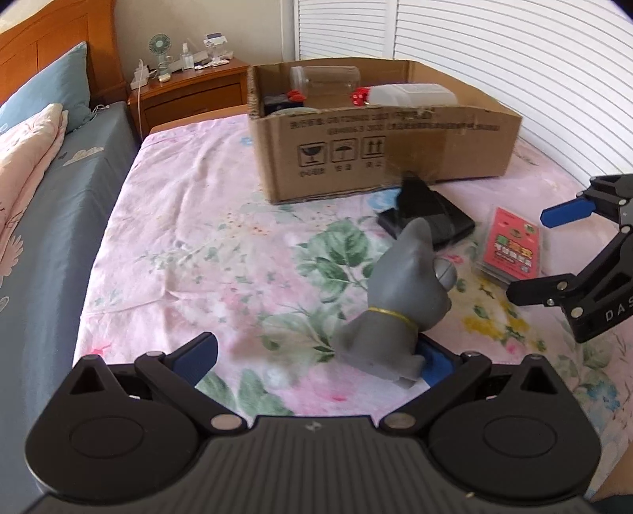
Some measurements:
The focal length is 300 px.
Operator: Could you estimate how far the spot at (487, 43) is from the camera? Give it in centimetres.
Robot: roughly 39.6 centimetres
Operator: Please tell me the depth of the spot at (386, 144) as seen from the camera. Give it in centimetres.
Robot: roughly 21.1 centimetres
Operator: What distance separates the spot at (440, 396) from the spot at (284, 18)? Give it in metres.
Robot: roughly 1.621 metres
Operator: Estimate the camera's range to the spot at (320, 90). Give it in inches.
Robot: roughly 13.8 inches
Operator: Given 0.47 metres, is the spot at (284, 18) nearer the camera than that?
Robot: no
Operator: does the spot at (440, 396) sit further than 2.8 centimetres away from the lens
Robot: yes
